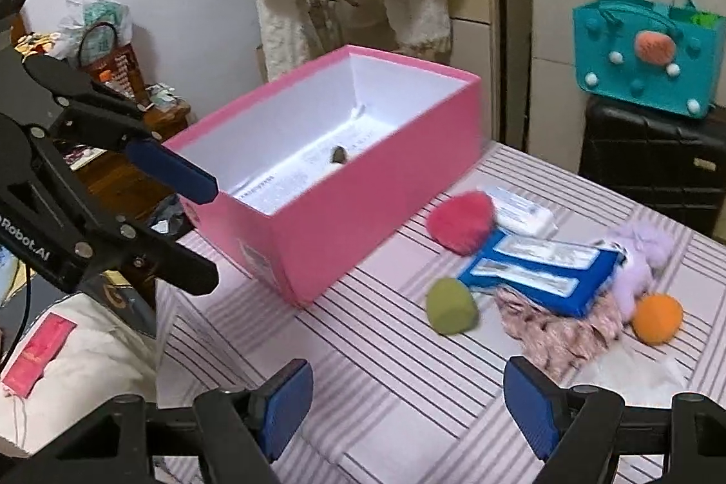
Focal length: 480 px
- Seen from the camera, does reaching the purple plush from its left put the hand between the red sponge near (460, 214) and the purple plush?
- Yes.
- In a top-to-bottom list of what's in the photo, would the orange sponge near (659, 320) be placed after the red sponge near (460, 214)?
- Yes.
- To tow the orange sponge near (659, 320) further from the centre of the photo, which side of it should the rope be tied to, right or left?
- Right.
